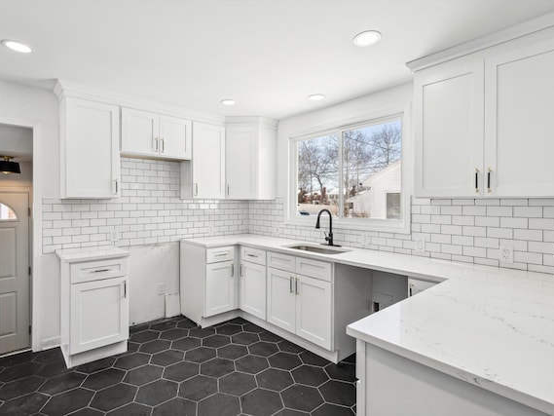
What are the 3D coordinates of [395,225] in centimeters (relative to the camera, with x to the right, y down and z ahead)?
(112, 17, 298)

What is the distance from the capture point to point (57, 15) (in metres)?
1.74

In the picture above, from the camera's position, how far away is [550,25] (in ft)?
5.97

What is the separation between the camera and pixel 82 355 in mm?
2632

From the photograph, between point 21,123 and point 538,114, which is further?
point 21,123

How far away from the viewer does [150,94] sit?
3.04 m

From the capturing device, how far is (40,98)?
9.33ft

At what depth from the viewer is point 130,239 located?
345 cm

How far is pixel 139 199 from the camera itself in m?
3.51

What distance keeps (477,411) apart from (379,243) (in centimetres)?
216

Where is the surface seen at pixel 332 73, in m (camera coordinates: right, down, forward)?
(0.46, -1.11, 2.60)

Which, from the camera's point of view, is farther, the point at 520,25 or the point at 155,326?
the point at 155,326

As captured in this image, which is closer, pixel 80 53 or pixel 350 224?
pixel 80 53

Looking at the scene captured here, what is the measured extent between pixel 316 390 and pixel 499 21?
268 cm

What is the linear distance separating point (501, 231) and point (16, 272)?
444cm

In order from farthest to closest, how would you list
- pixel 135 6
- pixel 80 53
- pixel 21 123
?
pixel 21 123 > pixel 80 53 > pixel 135 6

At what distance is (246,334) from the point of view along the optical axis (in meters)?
3.26

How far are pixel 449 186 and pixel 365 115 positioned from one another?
1.23 meters

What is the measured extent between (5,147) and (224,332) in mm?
2805

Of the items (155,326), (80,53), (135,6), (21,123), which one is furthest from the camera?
(155,326)

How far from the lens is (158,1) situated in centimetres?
165

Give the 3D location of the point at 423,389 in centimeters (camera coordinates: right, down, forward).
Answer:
(48, 60, 105)

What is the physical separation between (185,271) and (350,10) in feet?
10.2
